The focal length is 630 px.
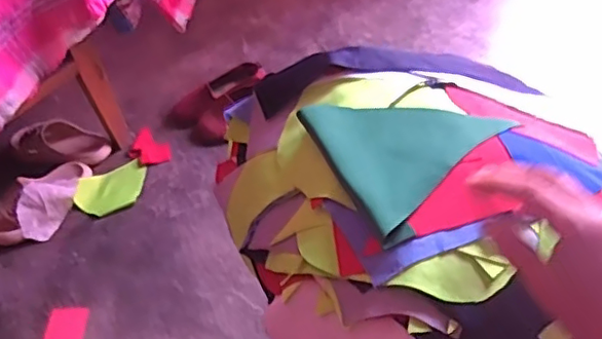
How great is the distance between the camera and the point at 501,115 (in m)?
0.570

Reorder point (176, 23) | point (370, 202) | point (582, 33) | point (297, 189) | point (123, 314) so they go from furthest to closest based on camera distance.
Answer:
point (582, 33), point (176, 23), point (123, 314), point (297, 189), point (370, 202)

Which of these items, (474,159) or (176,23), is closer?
(474,159)

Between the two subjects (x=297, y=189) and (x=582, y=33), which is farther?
(x=582, y=33)

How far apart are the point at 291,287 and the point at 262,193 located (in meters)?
0.102

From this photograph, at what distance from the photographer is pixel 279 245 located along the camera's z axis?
1.815 feet

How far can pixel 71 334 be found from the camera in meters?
0.982

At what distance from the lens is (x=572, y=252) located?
0.364m

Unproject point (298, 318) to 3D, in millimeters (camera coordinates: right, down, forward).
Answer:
(-2, 124, 522)

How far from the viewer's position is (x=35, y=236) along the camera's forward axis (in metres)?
1.102

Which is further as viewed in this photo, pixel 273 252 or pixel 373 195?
pixel 273 252

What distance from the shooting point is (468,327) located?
1.569 ft

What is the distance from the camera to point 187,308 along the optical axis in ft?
3.290

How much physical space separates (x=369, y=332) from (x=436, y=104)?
0.219m

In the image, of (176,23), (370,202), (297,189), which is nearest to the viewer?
(370,202)

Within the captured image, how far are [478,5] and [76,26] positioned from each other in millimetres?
987

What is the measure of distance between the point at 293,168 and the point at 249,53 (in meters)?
0.902

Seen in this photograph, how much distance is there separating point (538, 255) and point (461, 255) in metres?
0.107

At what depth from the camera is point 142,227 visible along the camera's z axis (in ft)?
3.671

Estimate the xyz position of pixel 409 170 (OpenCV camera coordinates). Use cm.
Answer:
(9.0, 0.0, 52.1)

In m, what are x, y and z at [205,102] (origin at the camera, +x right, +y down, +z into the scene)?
(-0.194, -0.138, 1.289)

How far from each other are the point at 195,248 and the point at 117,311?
0.534ft

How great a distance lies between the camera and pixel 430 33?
4.708ft
